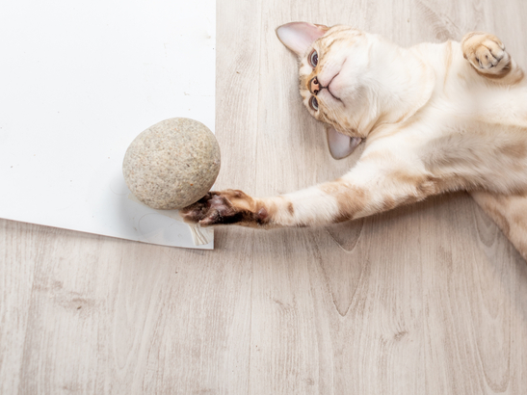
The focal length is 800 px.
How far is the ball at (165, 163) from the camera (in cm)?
59.7
